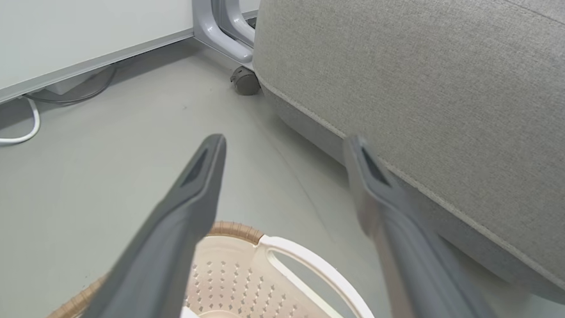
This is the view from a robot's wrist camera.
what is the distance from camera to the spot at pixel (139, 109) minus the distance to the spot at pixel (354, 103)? approx. 20.4 cm
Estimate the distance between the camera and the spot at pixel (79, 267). approx. 39.3 cm
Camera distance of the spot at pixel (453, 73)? approx. 27.8 cm
